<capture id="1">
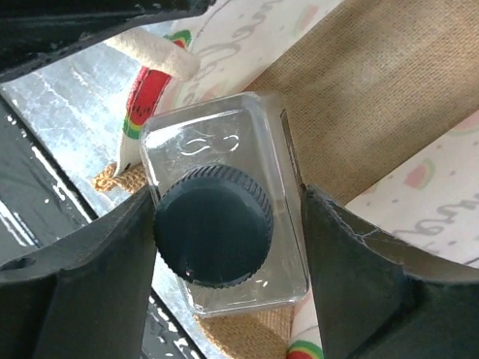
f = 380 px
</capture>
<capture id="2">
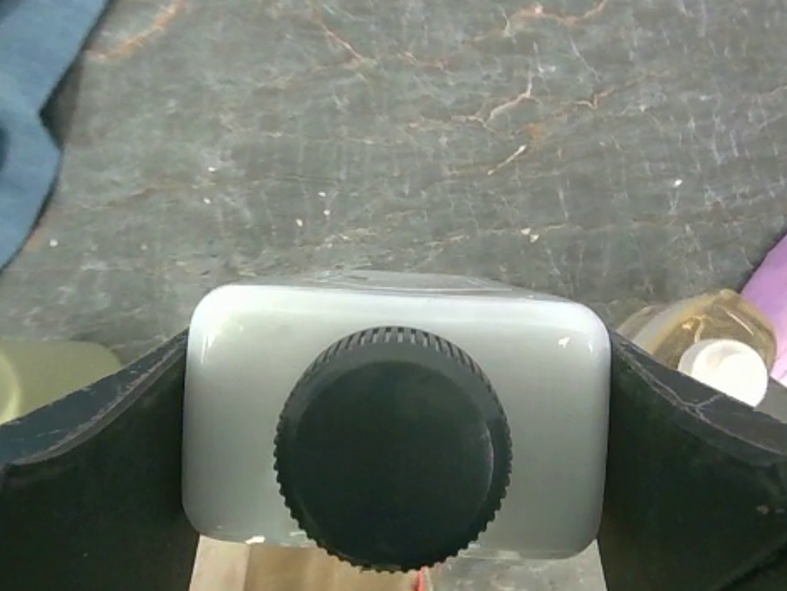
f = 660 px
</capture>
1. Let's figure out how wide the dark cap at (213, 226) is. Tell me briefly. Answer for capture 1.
The dark cap at (213, 226): about 3.4cm.
